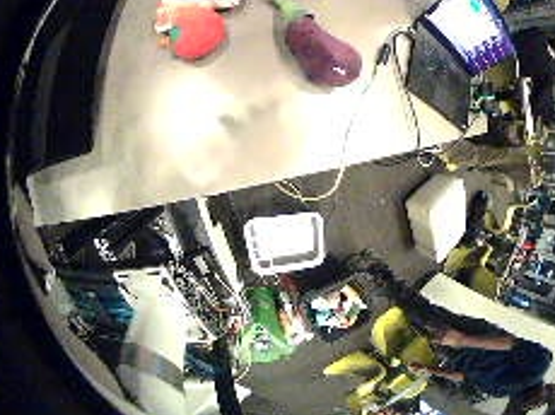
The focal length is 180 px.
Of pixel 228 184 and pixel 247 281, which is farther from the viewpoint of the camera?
pixel 247 281

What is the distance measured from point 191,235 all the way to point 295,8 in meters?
0.737

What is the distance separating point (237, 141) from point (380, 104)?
0.310 m

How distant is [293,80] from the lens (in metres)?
0.273

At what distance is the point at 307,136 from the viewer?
31.1 centimetres

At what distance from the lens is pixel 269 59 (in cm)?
25.4

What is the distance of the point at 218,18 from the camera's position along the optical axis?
0.180m

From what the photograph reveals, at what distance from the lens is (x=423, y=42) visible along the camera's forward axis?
0.238 m

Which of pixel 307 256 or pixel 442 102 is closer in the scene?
pixel 442 102

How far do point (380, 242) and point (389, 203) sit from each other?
0.331m

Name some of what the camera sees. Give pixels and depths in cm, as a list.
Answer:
- purple eggplant (319,47): 20.0 cm
- red tomato (199,32): 17.9 cm
- open laptop (462,34): 16.7 cm
- white basket (283,242): 102.8 cm

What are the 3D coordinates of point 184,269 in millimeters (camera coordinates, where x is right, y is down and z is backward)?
(-355, 238, -674)

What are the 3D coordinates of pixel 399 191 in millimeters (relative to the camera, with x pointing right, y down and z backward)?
(932, -86, -1193)

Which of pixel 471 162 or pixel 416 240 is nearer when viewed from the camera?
pixel 471 162

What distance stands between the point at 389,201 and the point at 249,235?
1024 mm

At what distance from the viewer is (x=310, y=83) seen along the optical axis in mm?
277

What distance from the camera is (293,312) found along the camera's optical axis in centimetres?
116.1

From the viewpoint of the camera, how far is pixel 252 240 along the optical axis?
0.930 metres
